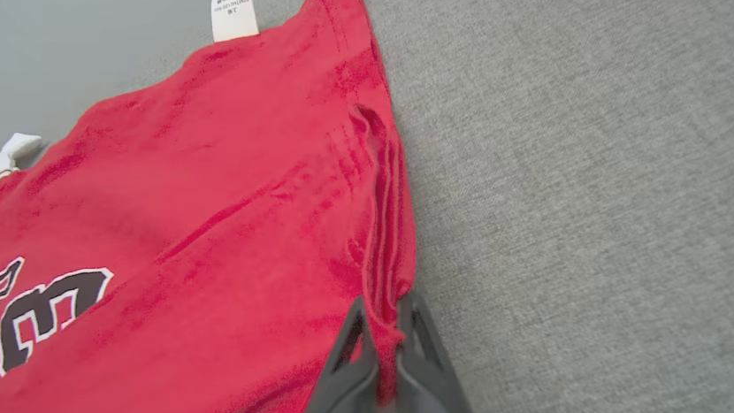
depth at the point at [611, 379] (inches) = 4.0
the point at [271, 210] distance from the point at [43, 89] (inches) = 29.9
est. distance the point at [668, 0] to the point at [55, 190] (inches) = 12.0
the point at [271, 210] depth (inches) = 6.5
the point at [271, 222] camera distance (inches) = 6.4
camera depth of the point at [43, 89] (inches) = 28.6
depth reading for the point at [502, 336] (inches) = 4.6
